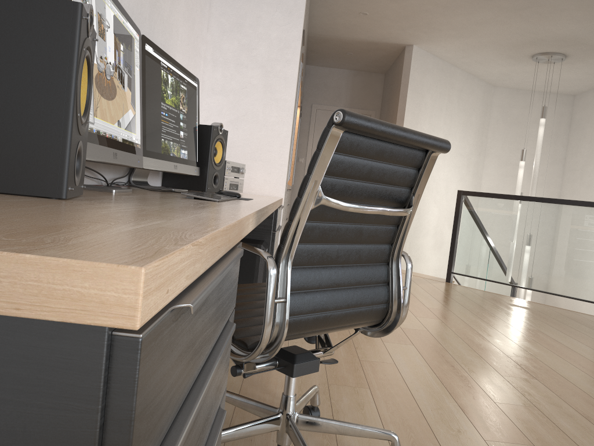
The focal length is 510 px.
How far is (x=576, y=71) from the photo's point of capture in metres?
6.52

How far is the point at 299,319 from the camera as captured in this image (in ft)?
4.10

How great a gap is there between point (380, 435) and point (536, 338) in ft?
7.86

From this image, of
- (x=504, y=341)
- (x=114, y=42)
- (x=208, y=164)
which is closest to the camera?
(x=114, y=42)

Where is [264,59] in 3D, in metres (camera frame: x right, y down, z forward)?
(-0.21, -1.04, 3.28)

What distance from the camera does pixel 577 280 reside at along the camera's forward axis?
4.69m

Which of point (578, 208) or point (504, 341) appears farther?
point (578, 208)

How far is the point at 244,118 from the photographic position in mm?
3307

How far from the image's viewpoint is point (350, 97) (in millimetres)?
7818

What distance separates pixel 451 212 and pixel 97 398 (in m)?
7.38

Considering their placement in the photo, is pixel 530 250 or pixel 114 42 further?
pixel 530 250

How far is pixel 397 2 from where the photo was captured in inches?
194

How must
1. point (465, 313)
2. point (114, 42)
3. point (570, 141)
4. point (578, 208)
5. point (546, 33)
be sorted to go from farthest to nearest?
point (570, 141) → point (546, 33) → point (578, 208) → point (465, 313) → point (114, 42)

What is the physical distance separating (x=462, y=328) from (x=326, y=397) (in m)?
1.75

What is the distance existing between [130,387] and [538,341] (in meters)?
3.55

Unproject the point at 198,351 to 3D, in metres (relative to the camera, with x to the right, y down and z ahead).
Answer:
(-0.11, 0.15, 0.59)

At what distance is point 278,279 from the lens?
1.18 metres

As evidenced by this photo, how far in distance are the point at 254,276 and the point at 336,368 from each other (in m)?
0.58

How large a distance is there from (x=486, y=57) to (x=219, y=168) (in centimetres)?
498

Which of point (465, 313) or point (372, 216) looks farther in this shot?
point (465, 313)

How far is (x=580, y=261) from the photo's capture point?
184 inches

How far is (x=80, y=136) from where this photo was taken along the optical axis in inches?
37.4

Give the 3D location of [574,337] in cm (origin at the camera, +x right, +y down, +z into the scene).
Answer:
(196, 80, 363)
